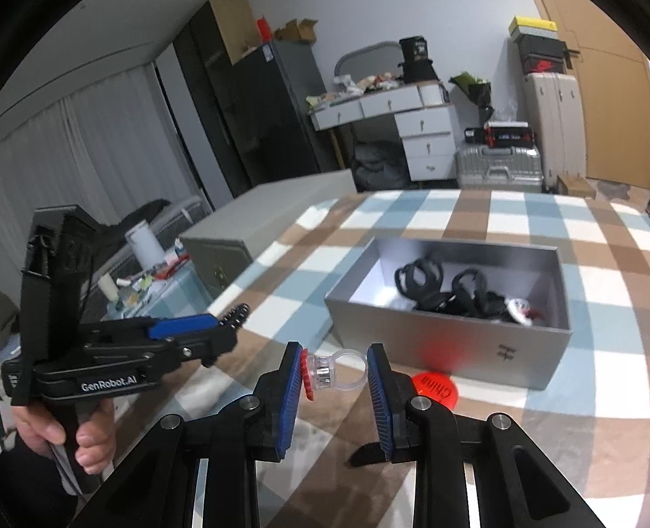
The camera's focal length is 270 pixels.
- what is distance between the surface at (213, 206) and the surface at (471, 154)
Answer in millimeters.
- Somewhere around 2911 mm.
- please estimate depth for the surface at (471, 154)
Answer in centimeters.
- The surface at (471, 154) sits about 113.4 cm away.
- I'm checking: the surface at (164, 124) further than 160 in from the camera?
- no
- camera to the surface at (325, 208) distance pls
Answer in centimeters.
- About 56.2 cm.
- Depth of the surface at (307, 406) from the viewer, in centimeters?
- Its depth is about 19.9 cm.
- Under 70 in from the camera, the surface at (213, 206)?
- no
